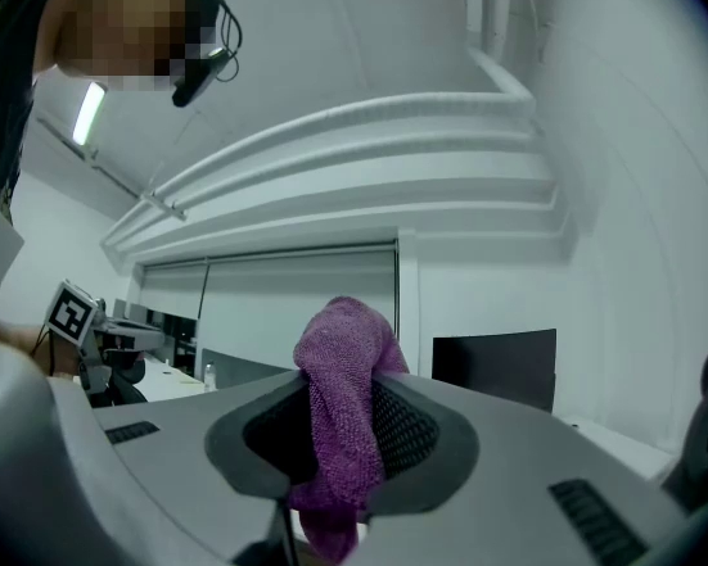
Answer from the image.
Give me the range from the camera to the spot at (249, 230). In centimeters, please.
127.2 centimeters.
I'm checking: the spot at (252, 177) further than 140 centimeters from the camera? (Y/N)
N.
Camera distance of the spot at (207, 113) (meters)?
1.331 meters.
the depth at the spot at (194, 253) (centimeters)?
150.3 centimeters.
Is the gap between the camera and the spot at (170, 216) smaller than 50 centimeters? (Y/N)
N.
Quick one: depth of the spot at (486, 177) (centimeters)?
84.1 centimeters.
